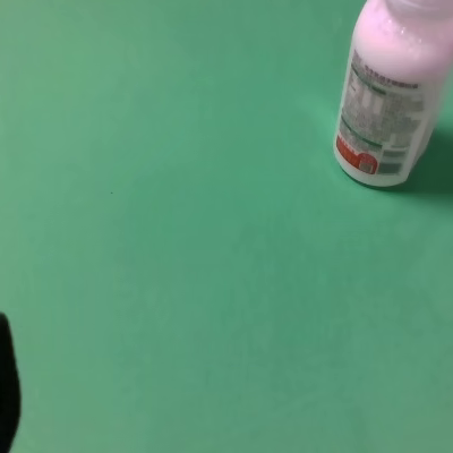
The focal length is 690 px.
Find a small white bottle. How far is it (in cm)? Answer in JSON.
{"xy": [412, 25], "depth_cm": 28.7}
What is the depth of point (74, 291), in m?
0.351
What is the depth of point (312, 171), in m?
0.395
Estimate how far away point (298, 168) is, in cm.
39.6
